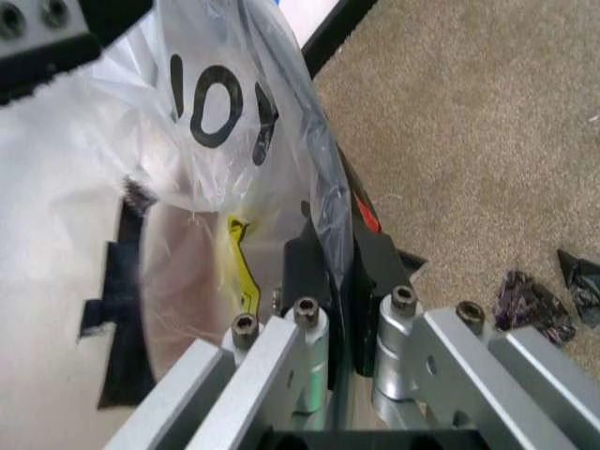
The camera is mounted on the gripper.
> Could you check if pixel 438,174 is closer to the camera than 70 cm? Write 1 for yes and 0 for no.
1
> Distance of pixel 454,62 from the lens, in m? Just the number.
0.398
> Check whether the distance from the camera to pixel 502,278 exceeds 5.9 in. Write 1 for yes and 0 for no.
1
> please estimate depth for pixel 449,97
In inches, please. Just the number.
15.5
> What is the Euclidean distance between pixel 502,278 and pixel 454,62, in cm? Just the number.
21.6
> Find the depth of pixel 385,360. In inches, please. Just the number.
3.6
